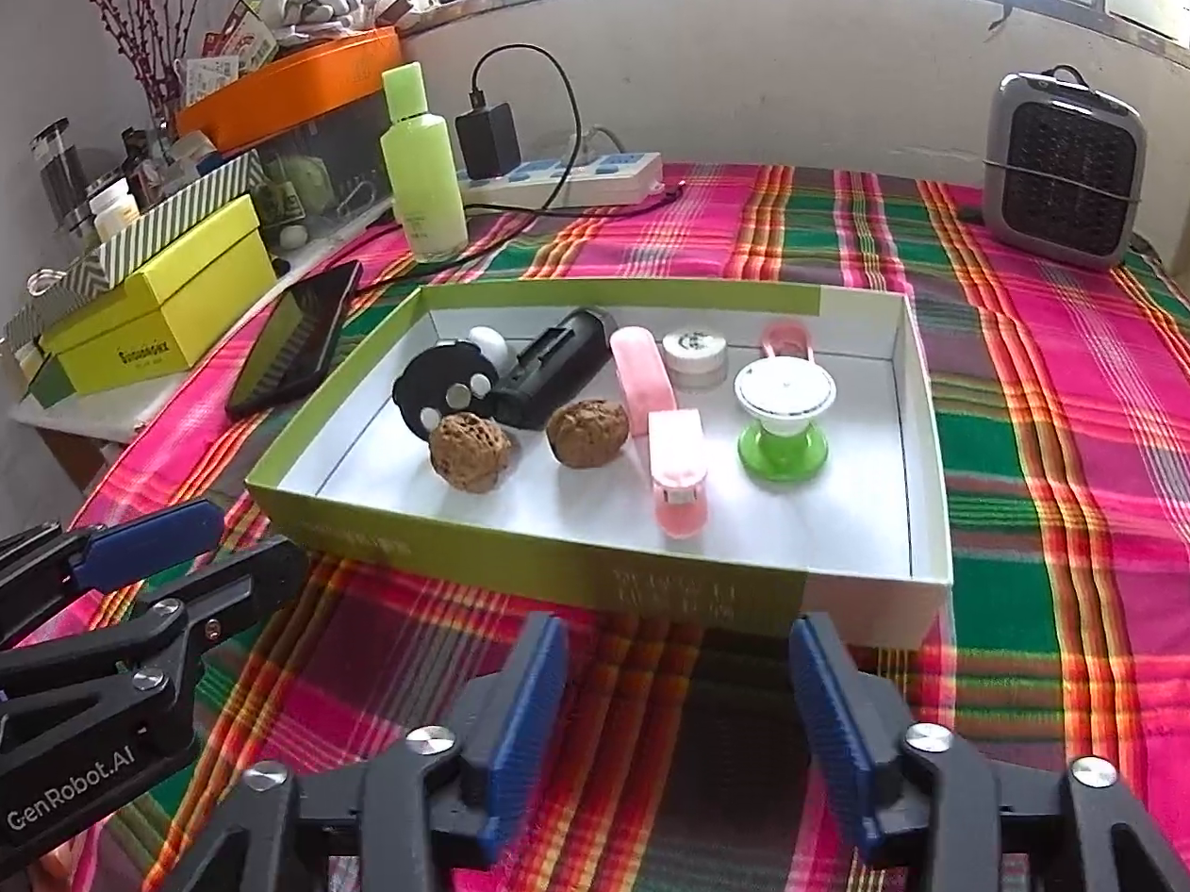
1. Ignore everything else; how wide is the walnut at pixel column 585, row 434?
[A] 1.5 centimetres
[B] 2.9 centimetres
B
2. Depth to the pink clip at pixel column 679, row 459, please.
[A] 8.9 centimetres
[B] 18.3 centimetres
B
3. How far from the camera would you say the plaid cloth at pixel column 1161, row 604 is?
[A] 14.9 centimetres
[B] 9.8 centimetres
A
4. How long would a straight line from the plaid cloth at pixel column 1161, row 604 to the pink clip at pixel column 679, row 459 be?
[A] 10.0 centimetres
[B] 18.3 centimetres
B
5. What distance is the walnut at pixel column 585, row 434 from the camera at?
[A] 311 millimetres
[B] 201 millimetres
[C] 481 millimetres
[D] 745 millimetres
B
